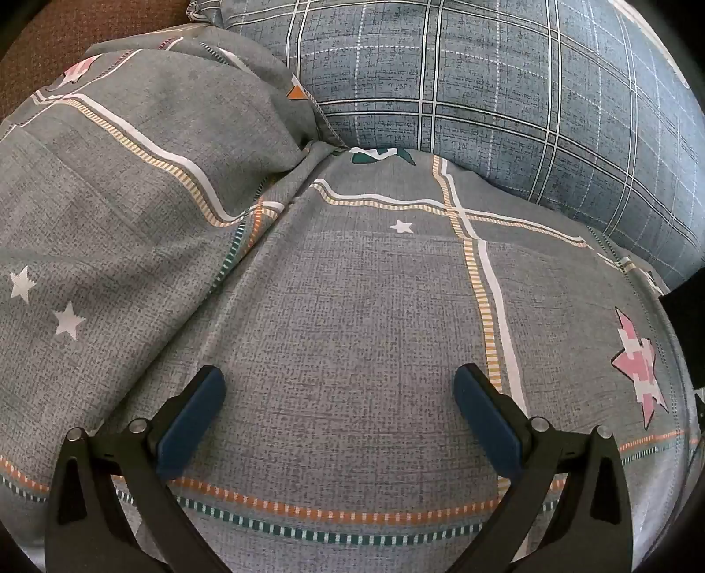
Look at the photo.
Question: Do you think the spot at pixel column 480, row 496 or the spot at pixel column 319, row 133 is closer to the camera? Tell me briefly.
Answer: It's the spot at pixel column 480, row 496.

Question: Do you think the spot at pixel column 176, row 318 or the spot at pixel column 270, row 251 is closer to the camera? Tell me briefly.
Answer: It's the spot at pixel column 176, row 318.

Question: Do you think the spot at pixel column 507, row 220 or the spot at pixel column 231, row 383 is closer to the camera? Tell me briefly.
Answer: It's the spot at pixel column 231, row 383.

